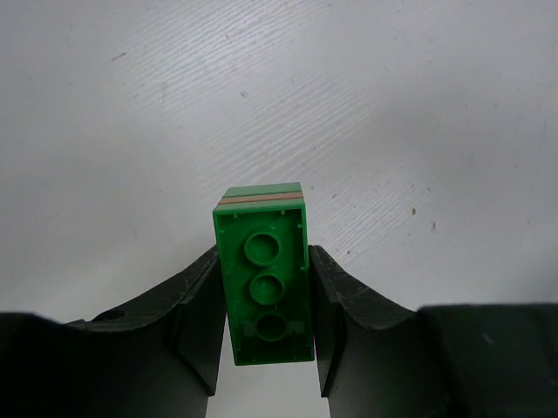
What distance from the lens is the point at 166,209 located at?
233 millimetres

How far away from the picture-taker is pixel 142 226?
0.753 feet

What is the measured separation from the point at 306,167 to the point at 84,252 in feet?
0.540

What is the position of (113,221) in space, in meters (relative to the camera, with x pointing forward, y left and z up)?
(0.223, 0.110, -0.005)

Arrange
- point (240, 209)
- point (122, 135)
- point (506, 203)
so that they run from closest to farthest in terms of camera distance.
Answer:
1. point (240, 209)
2. point (122, 135)
3. point (506, 203)

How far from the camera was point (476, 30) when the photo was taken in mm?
295

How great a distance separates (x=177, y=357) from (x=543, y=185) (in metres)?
0.399

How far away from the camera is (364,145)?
27.4 centimetres

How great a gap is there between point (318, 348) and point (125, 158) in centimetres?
17.7

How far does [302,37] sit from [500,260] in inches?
11.15

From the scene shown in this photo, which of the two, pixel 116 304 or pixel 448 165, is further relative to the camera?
pixel 448 165

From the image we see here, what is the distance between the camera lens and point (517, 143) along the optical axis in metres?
0.325

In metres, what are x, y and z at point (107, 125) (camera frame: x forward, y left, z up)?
(0.216, 0.111, 0.056)

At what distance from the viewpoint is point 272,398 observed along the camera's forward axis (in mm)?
276

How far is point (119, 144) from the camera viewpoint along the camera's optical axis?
0.719 feet

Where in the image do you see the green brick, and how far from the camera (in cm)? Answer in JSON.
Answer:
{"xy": [264, 287], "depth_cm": 12.9}

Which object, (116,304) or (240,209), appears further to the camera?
(116,304)

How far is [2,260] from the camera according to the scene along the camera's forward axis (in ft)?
0.677
